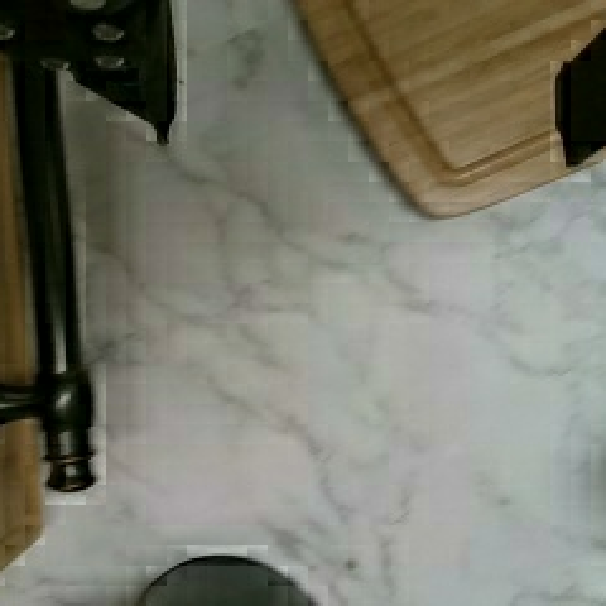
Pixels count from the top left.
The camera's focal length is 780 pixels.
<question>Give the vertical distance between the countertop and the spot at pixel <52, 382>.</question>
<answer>94 millimeters</answer>
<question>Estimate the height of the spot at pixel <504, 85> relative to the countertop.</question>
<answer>16 millimeters</answer>
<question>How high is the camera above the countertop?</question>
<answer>438 millimeters</answer>
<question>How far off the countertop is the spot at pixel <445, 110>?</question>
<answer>16 millimeters</answer>
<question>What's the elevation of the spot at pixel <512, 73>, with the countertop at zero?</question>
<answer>16 millimeters</answer>
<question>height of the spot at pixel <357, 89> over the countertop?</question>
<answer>17 millimeters</answer>
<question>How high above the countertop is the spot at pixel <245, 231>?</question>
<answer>0 millimeters</answer>
